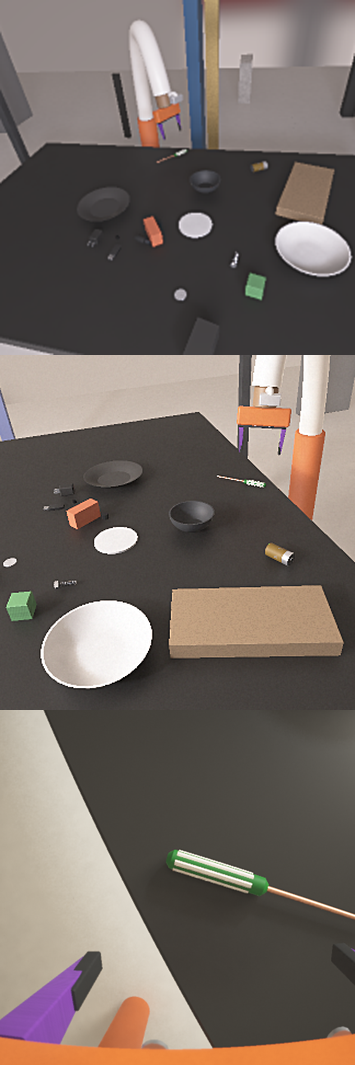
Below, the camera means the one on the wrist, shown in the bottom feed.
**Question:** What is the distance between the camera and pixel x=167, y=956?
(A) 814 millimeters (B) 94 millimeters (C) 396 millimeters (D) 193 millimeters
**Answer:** D

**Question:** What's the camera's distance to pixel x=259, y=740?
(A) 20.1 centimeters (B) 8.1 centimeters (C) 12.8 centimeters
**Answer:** A

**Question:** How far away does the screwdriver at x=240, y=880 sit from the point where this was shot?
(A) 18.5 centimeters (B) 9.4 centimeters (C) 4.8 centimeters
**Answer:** A

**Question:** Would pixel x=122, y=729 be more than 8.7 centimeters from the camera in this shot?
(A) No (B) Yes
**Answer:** B

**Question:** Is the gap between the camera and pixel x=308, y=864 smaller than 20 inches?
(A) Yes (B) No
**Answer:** A

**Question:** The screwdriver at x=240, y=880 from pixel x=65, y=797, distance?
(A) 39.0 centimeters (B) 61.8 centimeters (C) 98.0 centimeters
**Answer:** C

